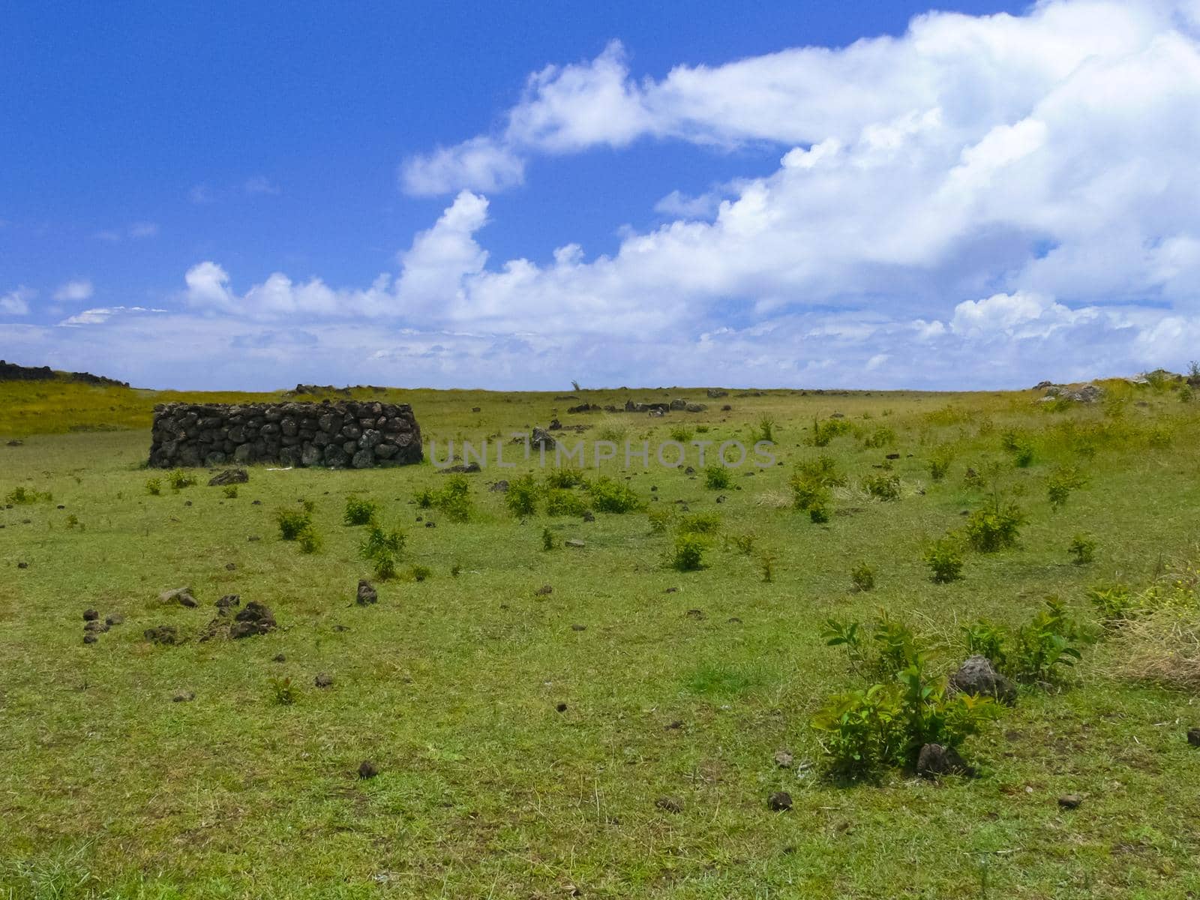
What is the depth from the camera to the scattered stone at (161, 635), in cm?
793.0
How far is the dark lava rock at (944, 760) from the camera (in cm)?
466.8
